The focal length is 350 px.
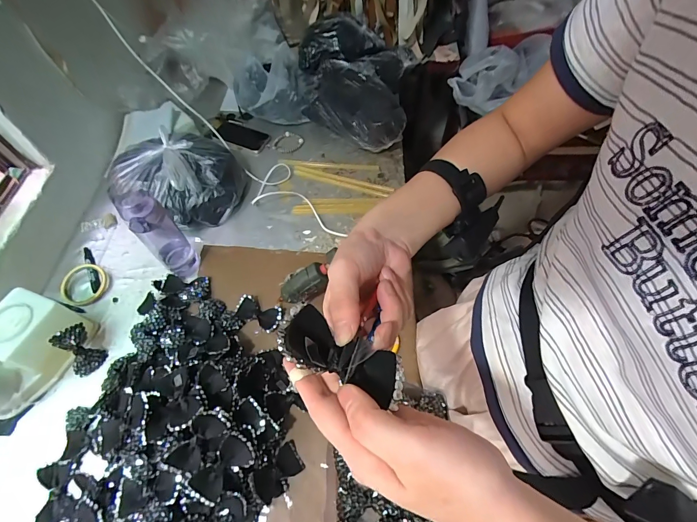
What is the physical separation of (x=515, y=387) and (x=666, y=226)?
200 mm

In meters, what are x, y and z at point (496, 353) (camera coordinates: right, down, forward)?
(0.156, 0.097, 0.365)

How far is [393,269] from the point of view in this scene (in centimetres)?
30.7

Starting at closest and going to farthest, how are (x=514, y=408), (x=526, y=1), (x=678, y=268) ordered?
(x=678, y=268) → (x=514, y=408) → (x=526, y=1)

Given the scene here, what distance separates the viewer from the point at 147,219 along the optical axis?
0.597 meters

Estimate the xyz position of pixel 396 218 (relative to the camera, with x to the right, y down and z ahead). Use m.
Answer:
(0.045, -0.039, 0.321)

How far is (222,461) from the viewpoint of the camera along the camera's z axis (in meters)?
0.495

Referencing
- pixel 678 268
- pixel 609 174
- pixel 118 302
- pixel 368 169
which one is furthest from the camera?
pixel 368 169

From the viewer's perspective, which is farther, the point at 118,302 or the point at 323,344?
the point at 118,302

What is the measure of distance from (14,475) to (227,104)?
1.021 metres

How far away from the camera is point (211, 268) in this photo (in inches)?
29.84

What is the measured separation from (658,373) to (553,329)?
8.6cm

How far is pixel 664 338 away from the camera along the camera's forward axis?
0.212m

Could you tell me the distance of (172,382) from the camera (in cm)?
53.3

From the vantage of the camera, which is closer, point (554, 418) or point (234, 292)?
point (554, 418)

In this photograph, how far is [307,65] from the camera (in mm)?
973

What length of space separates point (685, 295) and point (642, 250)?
3.4cm

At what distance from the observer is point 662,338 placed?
0.700 feet

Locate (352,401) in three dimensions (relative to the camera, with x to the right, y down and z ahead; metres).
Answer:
(0.002, 0.084, 0.208)

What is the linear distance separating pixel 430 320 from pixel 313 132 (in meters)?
0.687

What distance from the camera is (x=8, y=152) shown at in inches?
28.71

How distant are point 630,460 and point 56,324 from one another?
0.818 meters
